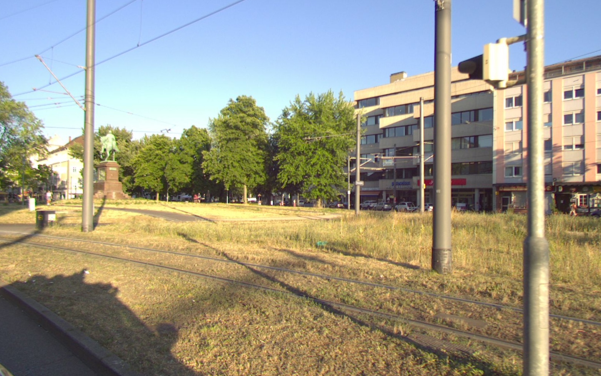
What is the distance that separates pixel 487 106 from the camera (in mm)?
56628

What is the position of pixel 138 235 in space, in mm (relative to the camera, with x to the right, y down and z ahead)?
(-6914, 1972, 16599)

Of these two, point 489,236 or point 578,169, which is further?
point 578,169

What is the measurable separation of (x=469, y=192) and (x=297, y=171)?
105 feet

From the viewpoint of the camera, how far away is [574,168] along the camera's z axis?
44.2m

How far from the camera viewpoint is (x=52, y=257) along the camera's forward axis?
9497 mm

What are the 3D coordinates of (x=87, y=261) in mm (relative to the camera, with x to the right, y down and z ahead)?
(-4850, 1638, 8883)

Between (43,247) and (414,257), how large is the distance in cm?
1119

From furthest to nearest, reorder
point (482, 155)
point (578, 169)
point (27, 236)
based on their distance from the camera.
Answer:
1. point (482, 155)
2. point (578, 169)
3. point (27, 236)

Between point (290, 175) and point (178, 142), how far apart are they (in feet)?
111

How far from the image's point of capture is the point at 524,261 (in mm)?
9298

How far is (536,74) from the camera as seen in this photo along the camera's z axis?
105 inches

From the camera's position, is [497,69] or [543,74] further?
[497,69]

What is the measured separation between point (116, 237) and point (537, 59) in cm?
1611

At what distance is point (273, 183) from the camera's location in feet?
198

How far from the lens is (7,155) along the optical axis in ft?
232

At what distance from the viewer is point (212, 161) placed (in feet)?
189

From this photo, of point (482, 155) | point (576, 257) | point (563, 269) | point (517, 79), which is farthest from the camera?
point (482, 155)

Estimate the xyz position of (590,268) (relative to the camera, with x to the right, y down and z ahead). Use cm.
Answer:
(660, 178, 857)

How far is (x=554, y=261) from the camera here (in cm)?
906

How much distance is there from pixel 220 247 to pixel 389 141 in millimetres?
64978

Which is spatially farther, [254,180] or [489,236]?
[254,180]

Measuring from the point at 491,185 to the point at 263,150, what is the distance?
112 ft
